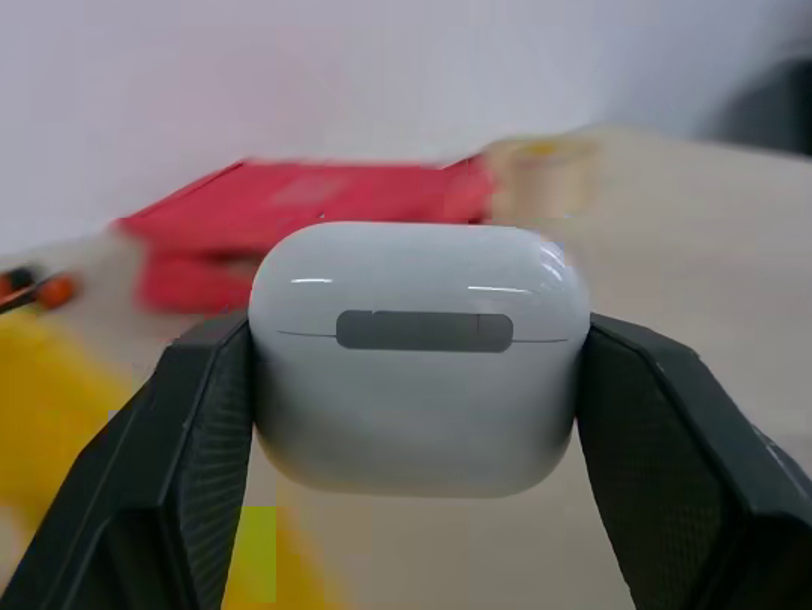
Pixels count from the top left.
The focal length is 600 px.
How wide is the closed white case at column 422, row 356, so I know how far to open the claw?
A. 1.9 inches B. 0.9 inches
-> A. 1.9 inches
